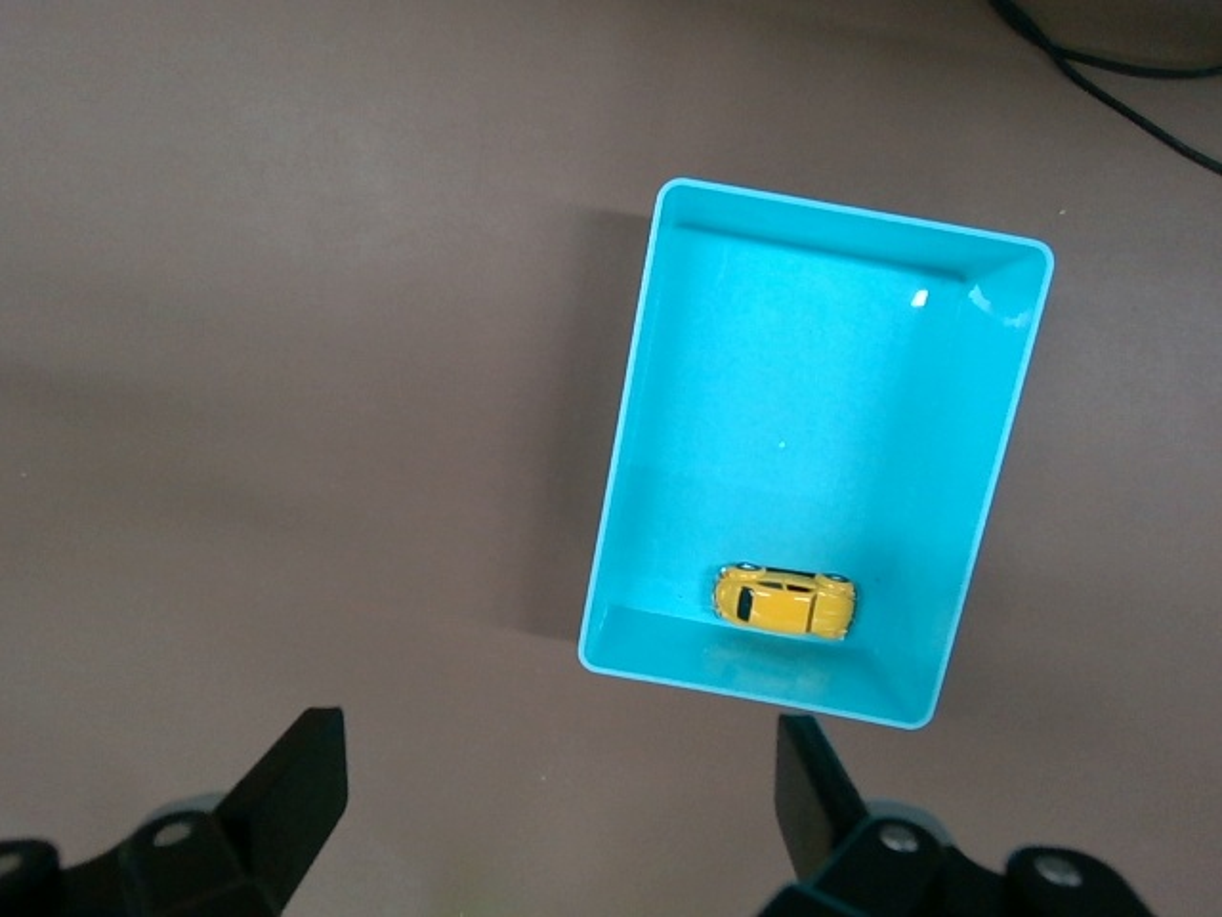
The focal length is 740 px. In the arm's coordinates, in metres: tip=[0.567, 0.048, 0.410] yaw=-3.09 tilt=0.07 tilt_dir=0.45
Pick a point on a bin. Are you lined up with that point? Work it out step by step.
Bin: at (619, 459)
Where the gripper would land: (626, 477)
Offset right in the image: about -0.002 m
Offset up in the image: about 0.019 m
Image right, in the arm's axes = (cos(yaw), sin(yaw)) = (cos(-3.09), sin(-3.09)) = (-0.999, -0.052)
Image up, in the arm's axes = (-sin(yaw), cos(yaw)) = (0.052, -0.999)
Move = offset right * image right + offset up * image up = -0.002 * (-0.999, -0.052) + 0.019 * (0.052, -0.999) = (0.003, -0.019) m
Target = tip + move = (0.567, 0.048) + (0.003, -0.019) = (0.570, 0.029) m
Length of the move = sqrt(0.003^2 + (-0.019)^2) = 0.019 m
Lined up (within 0.02 m)? 0.019 < 0.02, so yes
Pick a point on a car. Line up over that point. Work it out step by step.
Car: at (787, 602)
Where the gripper would land: (626, 477)
Offset right in the image: about 0.116 m
Offset up in the image: about -0.098 m
Image right, in the arm's axes = (cos(yaw), sin(yaw)) = (cos(-3.09), sin(-3.09)) = (-0.999, -0.052)
Image up, in the arm's axes = (-sin(yaw), cos(yaw)) = (0.052, -0.999)
Move = offset right * image right + offset up * image up = 0.116 * (-0.999, -0.052) + (-0.098) * (0.052, -0.999) = (-0.121, 0.092) m
Target = tip + move = (0.567, 0.048) + (-0.121, 0.092) = (0.446, 0.140) m
Length of the move = sqrt((-0.121)^2 + 0.092^2) = 0.152 m
Lined up to begin with (within 0.02 m)? 0.152 >= 0.02, so no
